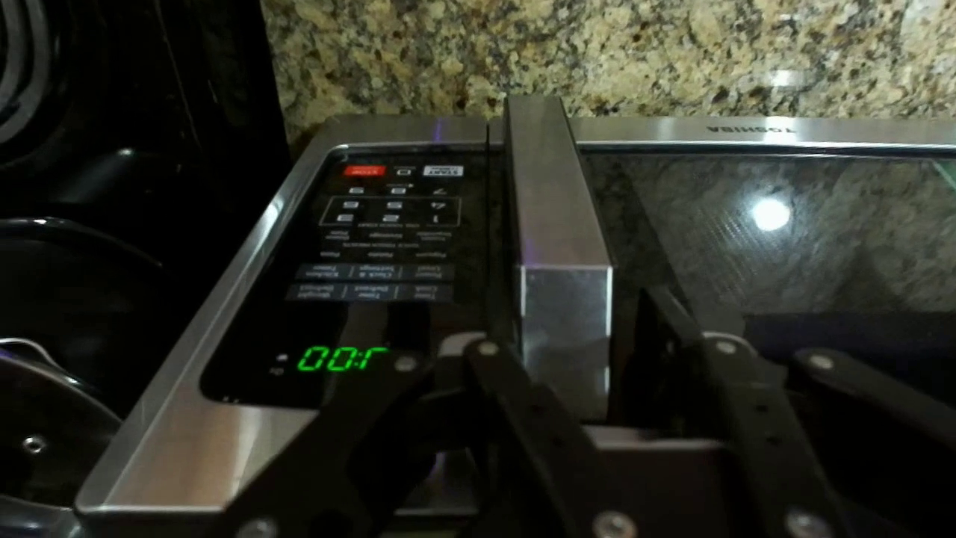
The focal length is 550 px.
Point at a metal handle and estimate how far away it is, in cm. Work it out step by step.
Position in the image: (565, 271)
Endpoints: (518, 260), (608, 254)
Apparent size = sqrt((608 - 518)^2 + (260 - 254)^2) = 90 px
Actual size: about 2.5 cm
Depth = focal length * actual size / apparent size = 550 * 2.5 / 90 = 15.3 cm
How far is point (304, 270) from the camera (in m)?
0.210
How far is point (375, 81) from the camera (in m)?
0.355
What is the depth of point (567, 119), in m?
0.232
